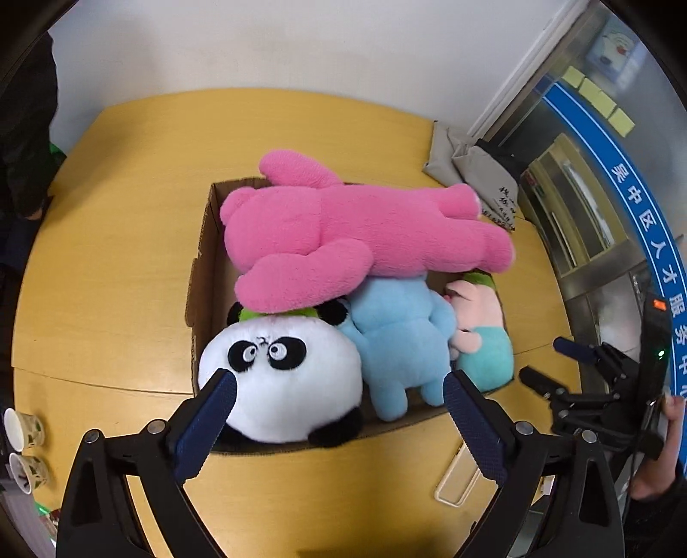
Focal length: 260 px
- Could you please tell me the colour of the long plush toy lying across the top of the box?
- Bright pink
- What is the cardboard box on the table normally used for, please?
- It is normally used for holding, storing or carrying things.
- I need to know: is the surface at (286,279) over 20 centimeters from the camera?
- yes
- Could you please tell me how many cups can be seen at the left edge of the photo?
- There are two cups at the left edge.
